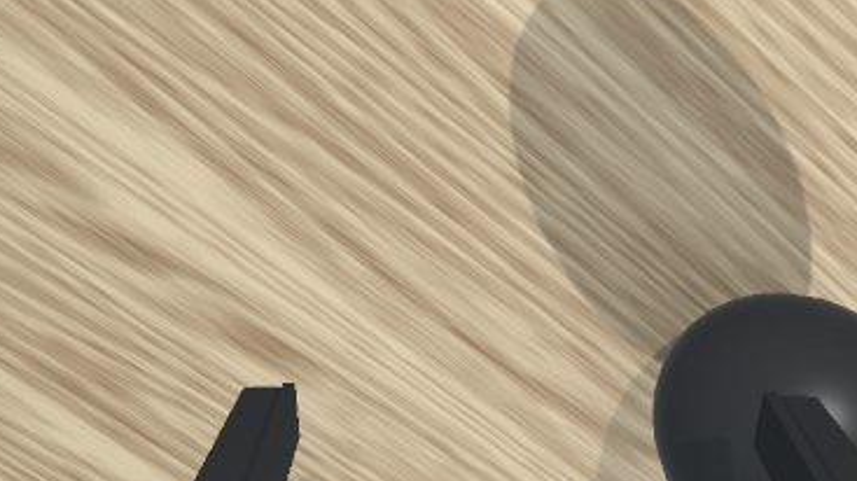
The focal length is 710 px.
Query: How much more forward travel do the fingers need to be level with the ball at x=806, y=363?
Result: 1.1 inches
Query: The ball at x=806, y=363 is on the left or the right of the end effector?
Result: right
